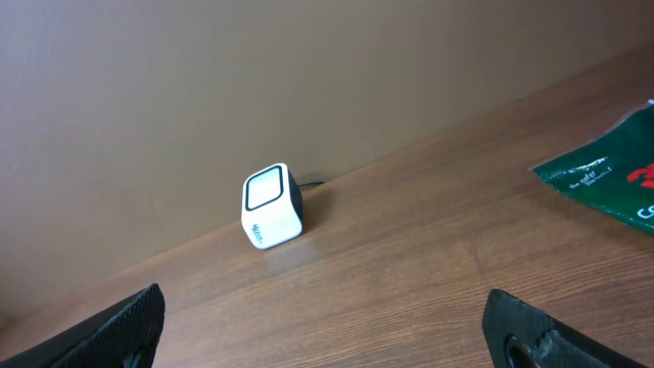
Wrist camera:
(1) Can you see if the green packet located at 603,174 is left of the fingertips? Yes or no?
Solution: No
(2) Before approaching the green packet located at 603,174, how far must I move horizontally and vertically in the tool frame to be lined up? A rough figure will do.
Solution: 10 inches right; 2 inches down
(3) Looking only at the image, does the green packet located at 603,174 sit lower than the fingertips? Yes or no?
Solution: No
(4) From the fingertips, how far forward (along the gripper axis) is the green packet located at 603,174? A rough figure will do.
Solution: 9 inches
